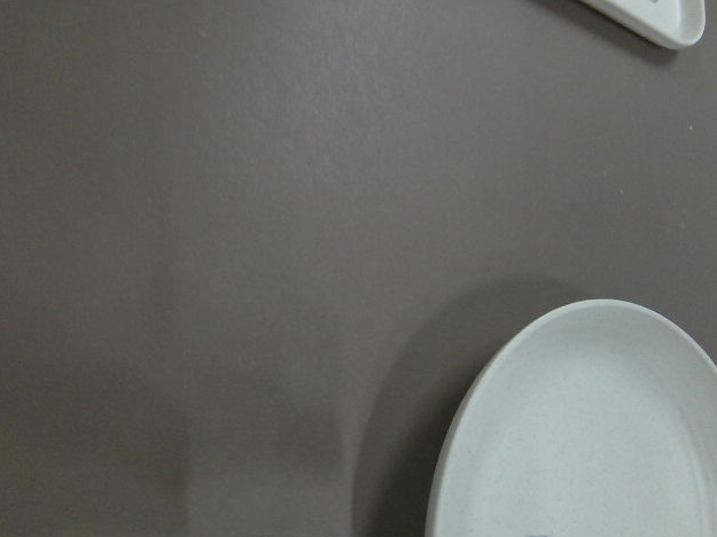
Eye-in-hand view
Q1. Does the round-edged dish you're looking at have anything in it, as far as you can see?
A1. It looks empty.

Q2. Estimate the camera's range to the point at (598, 199).
A2. 280 millimeters from the camera.

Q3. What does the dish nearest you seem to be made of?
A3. Plastic or ceramic, by the look of it.

Q4. Is the plate at (586, 441) more than 470 millimeters from where the picture was taken?
A4. no

Q5. the depth at the point at (60, 40)?
A5. It's about 175 millimeters away.

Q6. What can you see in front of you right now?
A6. I see a plain greyish-brown surface with a pale, rounded dish at the lower right and the corner of another white item at the upper right.

